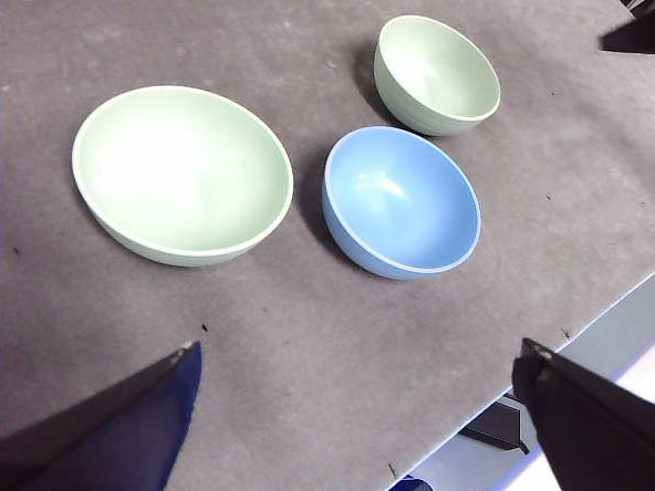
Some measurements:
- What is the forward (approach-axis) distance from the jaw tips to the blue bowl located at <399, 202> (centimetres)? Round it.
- Approximately 32 centimetres.
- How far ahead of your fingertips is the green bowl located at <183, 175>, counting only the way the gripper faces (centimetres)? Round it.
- Approximately 26 centimetres.
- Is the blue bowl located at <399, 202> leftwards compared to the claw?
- No.
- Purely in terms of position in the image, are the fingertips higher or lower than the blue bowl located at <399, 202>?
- Lower.
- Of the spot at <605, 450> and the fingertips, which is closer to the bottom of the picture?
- The spot at <605, 450>.
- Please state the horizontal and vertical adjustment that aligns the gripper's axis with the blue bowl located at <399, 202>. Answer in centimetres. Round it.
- Right: 4 centimetres / down: 4 centimetres.
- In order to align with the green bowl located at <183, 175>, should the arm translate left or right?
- Left.
